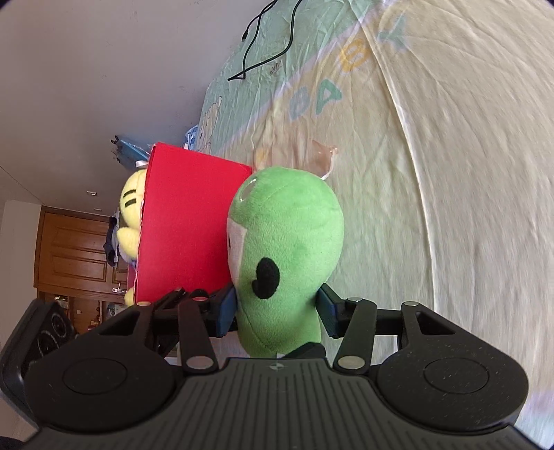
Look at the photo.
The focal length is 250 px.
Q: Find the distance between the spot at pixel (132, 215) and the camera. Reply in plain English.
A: Depth: 0.244 m.
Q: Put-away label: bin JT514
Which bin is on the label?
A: The label says bin JT514.
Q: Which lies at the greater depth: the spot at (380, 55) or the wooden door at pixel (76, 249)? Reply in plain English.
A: The wooden door at pixel (76, 249) lies farther out.
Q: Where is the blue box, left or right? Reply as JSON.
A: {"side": "left", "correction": "the box is red, not blue"}
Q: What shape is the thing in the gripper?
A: It is a rounded, egg-like shape.
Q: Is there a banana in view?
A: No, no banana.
